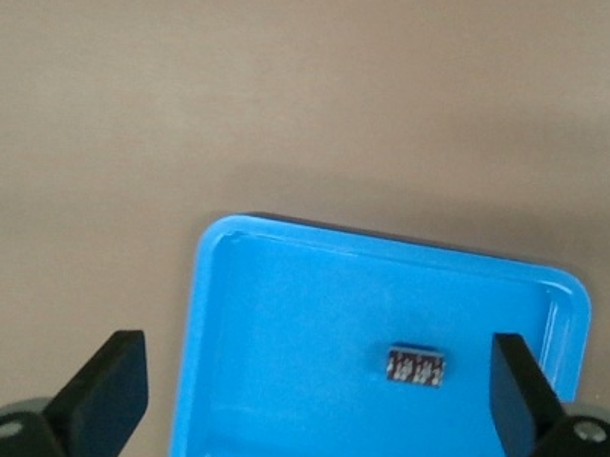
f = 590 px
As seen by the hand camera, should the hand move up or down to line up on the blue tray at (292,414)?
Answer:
Down.
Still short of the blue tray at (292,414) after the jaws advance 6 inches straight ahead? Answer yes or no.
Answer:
Yes.
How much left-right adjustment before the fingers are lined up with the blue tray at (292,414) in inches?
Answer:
1.9 inches to the left.
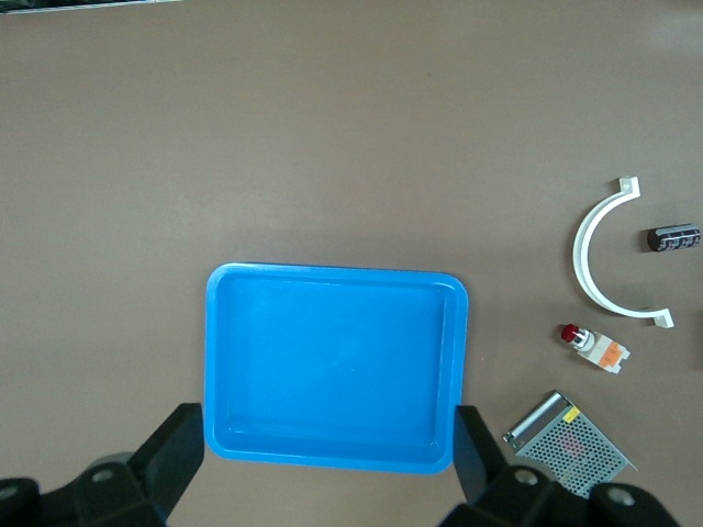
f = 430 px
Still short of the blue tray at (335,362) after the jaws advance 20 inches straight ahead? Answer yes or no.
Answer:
No.
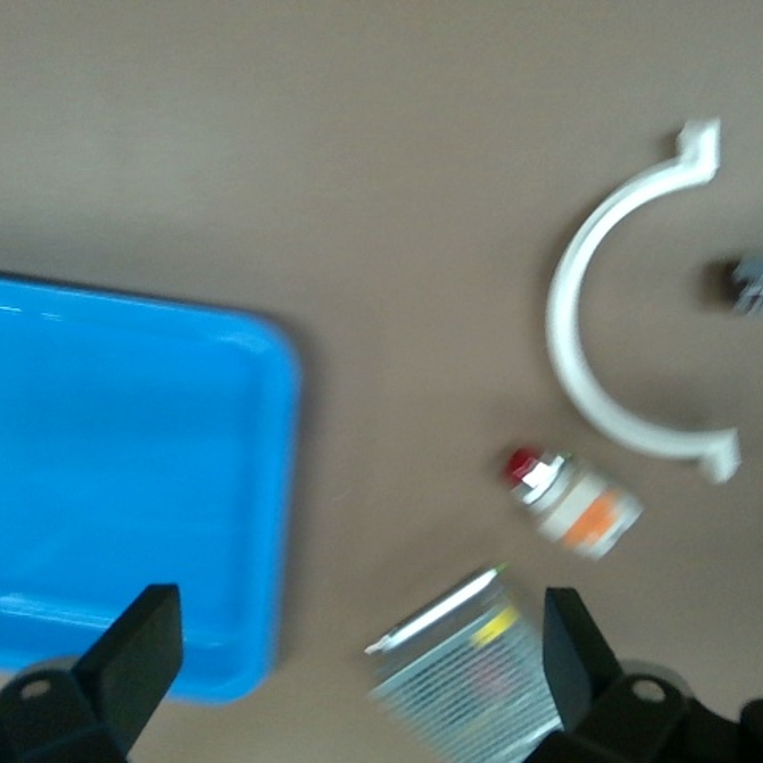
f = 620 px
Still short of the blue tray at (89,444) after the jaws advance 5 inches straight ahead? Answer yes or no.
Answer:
Yes.
